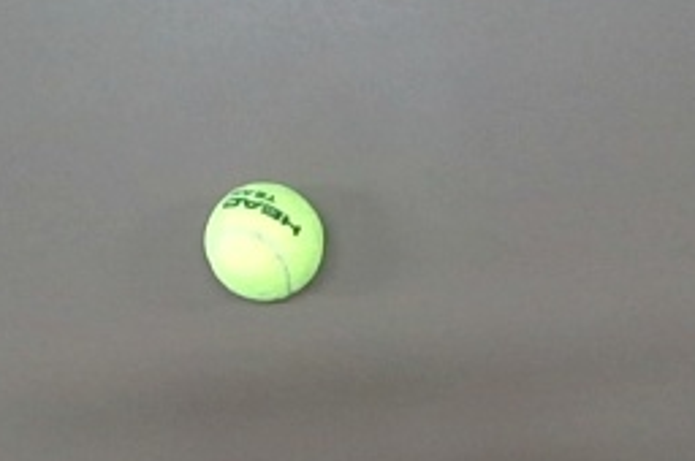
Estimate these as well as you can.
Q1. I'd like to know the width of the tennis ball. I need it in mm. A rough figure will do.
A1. 64mm.

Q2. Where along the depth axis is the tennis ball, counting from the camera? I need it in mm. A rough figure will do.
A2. 571mm.

